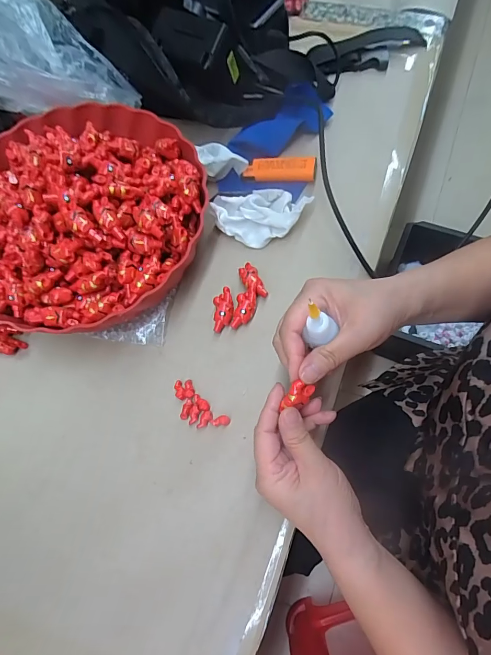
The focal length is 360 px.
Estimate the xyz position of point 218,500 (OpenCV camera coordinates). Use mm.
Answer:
(-23, 152, 288)

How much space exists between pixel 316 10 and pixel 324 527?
63.9 cm

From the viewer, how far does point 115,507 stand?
29.8 cm

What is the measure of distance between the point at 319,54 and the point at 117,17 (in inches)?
8.38

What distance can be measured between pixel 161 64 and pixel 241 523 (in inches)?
17.24

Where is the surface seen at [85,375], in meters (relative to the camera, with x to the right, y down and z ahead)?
(-0.154, 0.054, 0.364)

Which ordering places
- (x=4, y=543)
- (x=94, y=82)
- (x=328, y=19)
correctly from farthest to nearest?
1. (x=328, y=19)
2. (x=94, y=82)
3. (x=4, y=543)

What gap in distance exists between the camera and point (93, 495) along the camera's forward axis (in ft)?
1.005

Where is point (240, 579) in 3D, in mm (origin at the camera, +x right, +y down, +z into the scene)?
(-5, 207, 258)

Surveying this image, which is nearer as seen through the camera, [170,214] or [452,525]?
[452,525]

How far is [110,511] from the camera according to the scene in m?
0.297

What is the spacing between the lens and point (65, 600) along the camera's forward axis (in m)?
0.266

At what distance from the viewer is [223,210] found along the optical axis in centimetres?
39.5

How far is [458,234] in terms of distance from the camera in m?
1.025

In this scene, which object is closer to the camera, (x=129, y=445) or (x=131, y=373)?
(x=129, y=445)

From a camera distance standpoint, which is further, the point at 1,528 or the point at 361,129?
the point at 361,129

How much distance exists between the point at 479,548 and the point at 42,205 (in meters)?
0.421

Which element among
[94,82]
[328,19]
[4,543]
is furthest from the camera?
[328,19]

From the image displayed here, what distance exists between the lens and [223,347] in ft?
1.142

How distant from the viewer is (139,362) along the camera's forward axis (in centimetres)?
35.9

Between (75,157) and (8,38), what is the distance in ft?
0.437

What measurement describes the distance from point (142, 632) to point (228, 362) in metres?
0.235

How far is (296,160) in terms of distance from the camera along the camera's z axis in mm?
411
